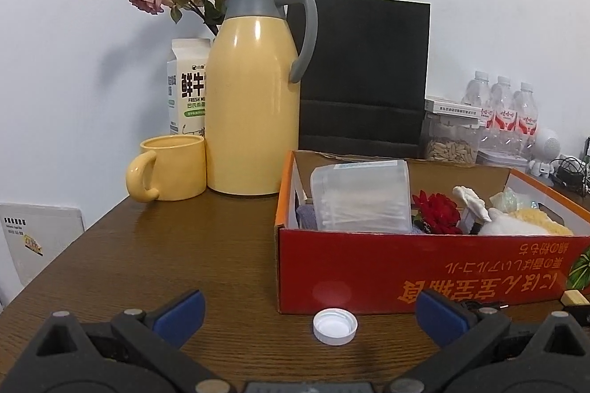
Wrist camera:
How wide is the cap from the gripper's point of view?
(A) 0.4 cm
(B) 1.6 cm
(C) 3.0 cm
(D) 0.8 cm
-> C
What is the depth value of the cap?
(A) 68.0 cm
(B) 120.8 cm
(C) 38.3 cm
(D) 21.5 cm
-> D
